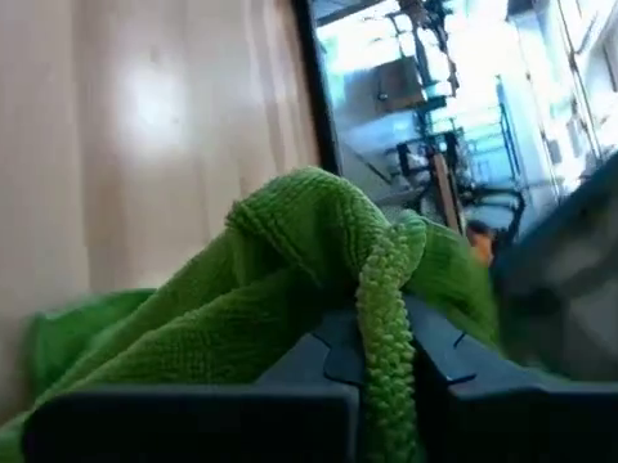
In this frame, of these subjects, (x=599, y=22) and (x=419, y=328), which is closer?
(x=419, y=328)

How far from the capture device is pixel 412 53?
12.260ft

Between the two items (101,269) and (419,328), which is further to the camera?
(101,269)

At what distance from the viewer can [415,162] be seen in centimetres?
362.7

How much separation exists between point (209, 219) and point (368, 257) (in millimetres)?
217

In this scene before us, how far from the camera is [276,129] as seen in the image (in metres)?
0.43

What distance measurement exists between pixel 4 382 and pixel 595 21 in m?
4.64

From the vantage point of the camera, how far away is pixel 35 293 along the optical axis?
0.17m

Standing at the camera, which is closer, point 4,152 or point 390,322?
point 390,322

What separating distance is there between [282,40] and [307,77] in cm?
6.8

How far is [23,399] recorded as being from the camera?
0.16 meters

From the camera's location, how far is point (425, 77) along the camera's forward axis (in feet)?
12.32

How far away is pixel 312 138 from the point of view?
0.53 metres

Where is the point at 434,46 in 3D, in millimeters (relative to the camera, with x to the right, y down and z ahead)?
(1146, -1684, 3732)

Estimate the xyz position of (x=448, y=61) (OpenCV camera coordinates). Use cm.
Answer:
(128.4, -156.6, 374.9)

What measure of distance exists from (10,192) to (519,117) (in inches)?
166.23

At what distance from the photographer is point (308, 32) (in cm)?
56.8
